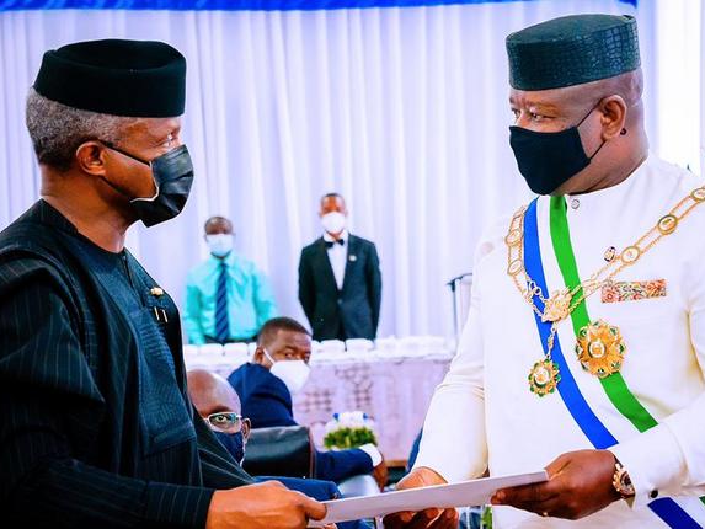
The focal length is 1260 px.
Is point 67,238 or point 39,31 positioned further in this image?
point 39,31

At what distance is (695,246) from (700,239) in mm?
16

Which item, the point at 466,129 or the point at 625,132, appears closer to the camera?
the point at 625,132

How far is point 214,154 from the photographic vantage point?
11662 millimetres

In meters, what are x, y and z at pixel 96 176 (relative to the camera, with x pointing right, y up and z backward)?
(-0.42, 0.14, -2.06)

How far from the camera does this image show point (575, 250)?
228 centimetres

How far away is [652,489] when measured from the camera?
2.02 m

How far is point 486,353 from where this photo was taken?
2325 mm

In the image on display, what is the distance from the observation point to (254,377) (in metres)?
5.12

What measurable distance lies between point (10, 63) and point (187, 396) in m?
9.59

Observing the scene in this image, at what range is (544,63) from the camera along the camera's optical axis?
2.23 meters

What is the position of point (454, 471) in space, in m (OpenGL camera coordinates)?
(0.19, -0.38, -2.32)

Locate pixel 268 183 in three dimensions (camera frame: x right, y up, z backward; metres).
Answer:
(-0.78, 0.75, -11.78)

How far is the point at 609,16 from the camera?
2308 millimetres

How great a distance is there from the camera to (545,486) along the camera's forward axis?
6.43 feet

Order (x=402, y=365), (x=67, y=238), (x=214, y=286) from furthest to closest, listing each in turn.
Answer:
(x=214, y=286), (x=402, y=365), (x=67, y=238)

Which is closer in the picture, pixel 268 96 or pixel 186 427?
pixel 186 427

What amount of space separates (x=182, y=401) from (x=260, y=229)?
966 centimetres

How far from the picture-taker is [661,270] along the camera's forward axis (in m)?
2.13

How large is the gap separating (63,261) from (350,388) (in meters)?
6.03

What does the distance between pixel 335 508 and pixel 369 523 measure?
2.30 meters

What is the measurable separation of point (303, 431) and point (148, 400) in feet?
7.53

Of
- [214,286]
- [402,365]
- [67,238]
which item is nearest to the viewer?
[67,238]
